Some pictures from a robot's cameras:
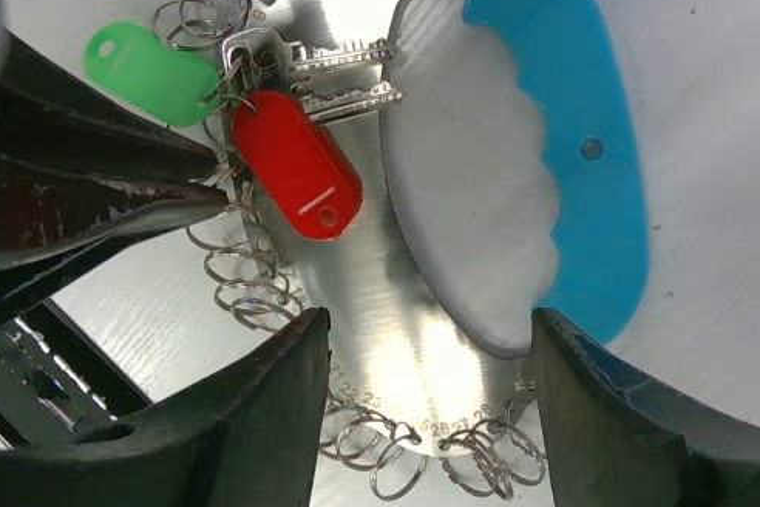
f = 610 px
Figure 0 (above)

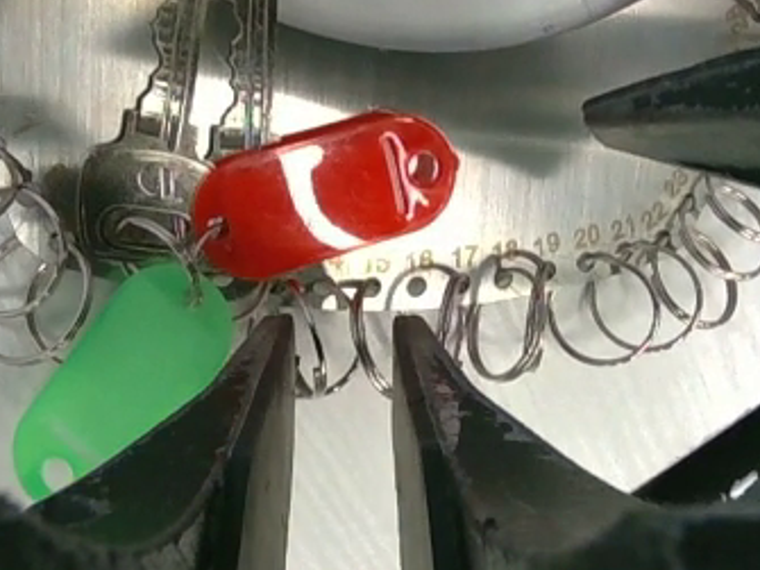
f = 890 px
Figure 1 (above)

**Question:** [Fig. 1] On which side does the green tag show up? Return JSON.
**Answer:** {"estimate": "left"}

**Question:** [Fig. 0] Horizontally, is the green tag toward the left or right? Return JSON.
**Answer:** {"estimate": "left"}

